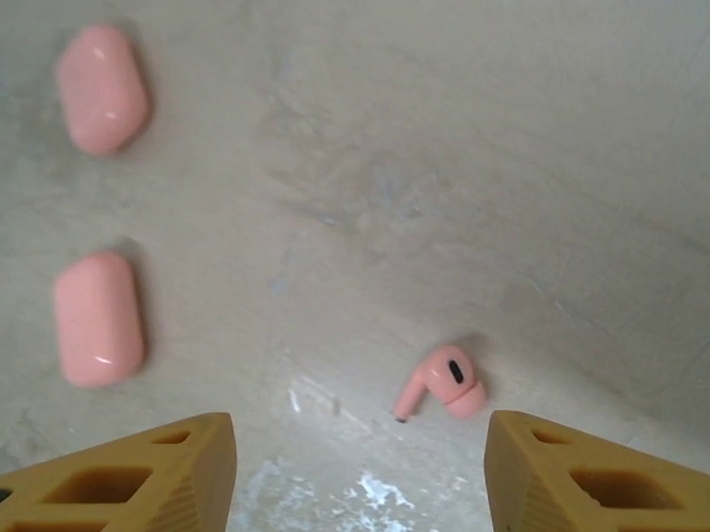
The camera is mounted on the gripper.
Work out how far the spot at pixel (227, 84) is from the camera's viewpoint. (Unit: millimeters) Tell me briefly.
It's roughly 218 millimeters from the lens.
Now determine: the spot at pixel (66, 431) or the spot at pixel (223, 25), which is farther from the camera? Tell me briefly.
The spot at pixel (66, 431) is the more distant one.
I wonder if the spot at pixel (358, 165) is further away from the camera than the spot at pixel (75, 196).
No
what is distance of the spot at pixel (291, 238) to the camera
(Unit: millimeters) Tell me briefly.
I'd estimate 197 millimeters.
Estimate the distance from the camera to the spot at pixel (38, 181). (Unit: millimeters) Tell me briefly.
That's 286 millimeters.
